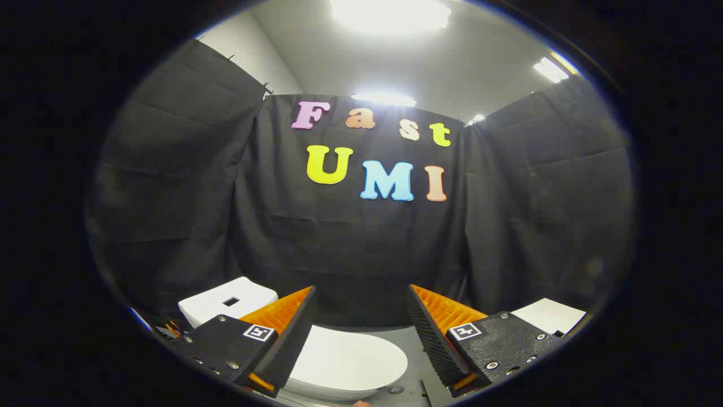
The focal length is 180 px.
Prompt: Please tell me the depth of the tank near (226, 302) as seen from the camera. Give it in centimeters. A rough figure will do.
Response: about 36 cm

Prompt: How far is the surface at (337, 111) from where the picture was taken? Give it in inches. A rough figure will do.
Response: about 52 in

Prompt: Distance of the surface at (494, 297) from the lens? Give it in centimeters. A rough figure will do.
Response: about 78 cm

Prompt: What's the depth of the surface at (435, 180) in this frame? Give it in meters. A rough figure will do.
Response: about 1.29 m

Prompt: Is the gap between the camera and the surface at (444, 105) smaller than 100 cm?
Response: no

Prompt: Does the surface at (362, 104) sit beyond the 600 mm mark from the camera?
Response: yes

